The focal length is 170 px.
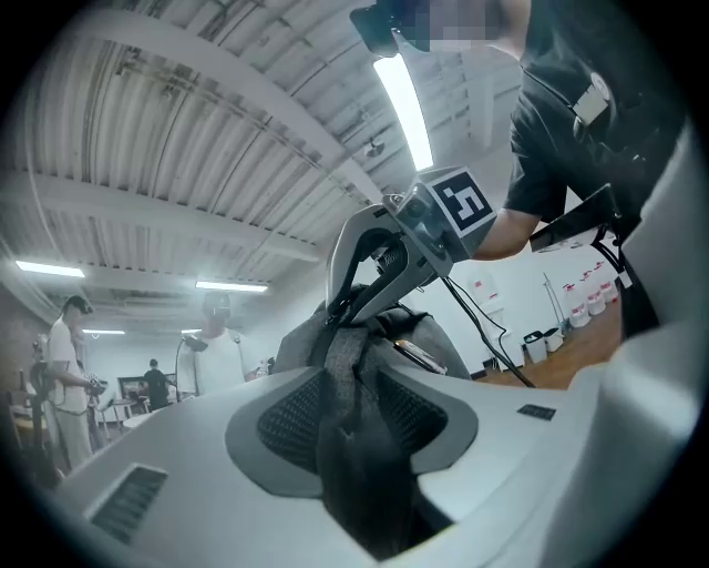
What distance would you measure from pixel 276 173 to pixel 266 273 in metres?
2.401

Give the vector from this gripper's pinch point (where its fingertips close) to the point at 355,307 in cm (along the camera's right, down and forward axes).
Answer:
(-0.7, -3.0, 2.9)

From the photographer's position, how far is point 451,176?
5.35 inches

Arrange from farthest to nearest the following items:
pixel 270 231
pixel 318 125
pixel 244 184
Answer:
pixel 270 231 → pixel 244 184 → pixel 318 125

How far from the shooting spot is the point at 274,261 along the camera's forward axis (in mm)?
3207

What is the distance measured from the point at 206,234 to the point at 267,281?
7.647 feet

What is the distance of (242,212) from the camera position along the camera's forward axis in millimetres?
1877

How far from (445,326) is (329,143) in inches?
101.07

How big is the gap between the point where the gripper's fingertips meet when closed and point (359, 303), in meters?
0.045

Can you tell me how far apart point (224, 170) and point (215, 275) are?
2.272m

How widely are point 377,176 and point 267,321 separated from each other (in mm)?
3872

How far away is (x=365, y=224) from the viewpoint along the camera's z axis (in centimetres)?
15.5

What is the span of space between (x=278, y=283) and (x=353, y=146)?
3.224 metres

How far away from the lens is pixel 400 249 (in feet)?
0.526

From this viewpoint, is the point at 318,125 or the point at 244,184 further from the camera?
the point at 244,184

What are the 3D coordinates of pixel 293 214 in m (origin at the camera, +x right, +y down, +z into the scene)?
(-0.914, -0.986, 2.341)

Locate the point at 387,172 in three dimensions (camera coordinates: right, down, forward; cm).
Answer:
(48.1, -155.4, 214.7)

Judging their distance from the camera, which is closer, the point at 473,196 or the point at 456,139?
the point at 473,196

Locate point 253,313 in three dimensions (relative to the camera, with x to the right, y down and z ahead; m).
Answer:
(-2.720, 0.902, 4.080)

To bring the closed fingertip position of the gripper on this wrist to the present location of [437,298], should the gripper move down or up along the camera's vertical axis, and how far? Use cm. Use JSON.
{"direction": "down", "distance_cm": 21.7}

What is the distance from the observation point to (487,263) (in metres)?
2.000

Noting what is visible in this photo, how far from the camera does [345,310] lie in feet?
0.463

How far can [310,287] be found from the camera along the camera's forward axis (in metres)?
3.330

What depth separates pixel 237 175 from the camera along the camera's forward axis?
1424 mm

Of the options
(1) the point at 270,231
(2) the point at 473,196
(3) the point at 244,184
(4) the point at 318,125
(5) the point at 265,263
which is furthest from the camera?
(5) the point at 265,263

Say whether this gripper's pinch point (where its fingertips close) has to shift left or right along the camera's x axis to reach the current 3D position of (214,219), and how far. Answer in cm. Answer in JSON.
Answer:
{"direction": "left", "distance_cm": 174.7}

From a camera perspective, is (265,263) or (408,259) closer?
(408,259)
